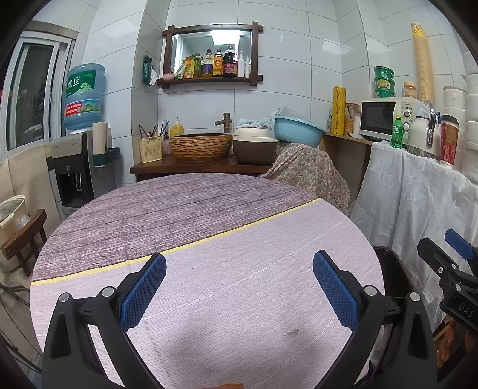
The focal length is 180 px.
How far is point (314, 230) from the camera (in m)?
0.376
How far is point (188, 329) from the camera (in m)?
0.170
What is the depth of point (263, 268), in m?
0.273
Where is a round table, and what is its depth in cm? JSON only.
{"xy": [185, 239], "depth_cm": 33.3}
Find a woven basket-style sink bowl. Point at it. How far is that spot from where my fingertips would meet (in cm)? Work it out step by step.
Where the fingertips would meet: at (239, 248), depth ≈ 13.1 cm
Woven basket-style sink bowl: at (202, 146), depth ≈ 91.6 cm
Ahead = object depth - fingertip depth = 91.6 - 13.1 = 78.5 cm
Right of the fingertips ≈ -19.4 cm
Down from the fingertips ≈ -32.0 cm
Distance = sqrt(ahead^2 + right^2 + down^2) = sqrt(78.5^2 + (-19.4)^2 + (-32.0)^2) = 87.0 cm
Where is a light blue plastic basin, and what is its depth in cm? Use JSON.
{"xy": [298, 130], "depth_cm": 93.3}
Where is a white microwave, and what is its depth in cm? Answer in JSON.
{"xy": [385, 119], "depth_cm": 66.5}
